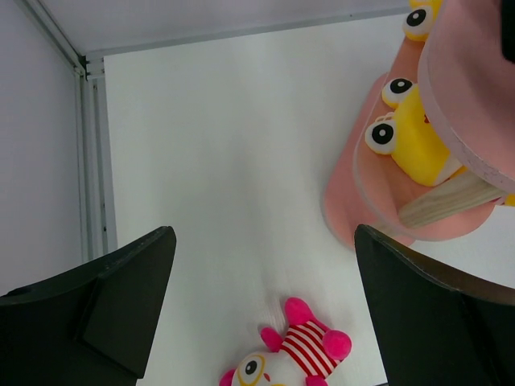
> If the gripper moved a little to the left in this view, would it get closer to the yellow animal @ (417, 26)?
no
> Which side of the yellow animal @ (417, 26) is the toy @ (301, 359) not on, left or right?
right
> To grab the toy @ (301, 359), should the operator jog the gripper to the right or left, as seen in the camera image?
right
